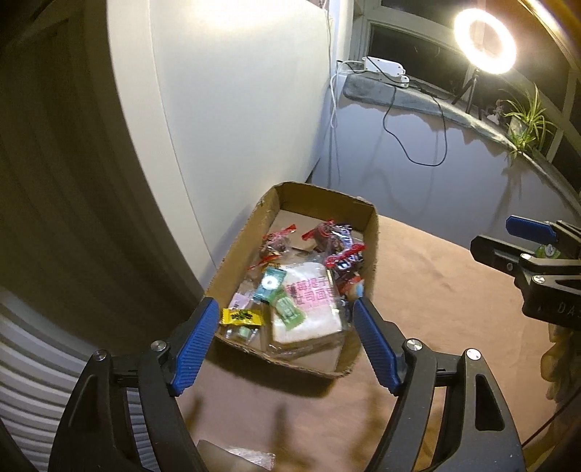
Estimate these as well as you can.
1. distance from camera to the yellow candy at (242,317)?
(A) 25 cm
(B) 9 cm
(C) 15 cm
A
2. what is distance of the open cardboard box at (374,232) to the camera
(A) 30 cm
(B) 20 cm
A
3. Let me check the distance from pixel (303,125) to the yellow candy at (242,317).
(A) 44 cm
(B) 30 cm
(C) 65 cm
A
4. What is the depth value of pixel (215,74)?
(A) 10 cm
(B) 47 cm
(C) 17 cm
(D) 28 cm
C
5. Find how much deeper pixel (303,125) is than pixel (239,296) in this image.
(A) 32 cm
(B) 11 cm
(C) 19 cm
C
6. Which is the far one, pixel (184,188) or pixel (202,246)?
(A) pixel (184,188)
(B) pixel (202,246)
B
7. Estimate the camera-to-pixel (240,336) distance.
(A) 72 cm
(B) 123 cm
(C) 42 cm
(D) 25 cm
D
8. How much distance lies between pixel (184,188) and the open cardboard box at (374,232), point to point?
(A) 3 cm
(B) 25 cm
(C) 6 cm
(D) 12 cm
B
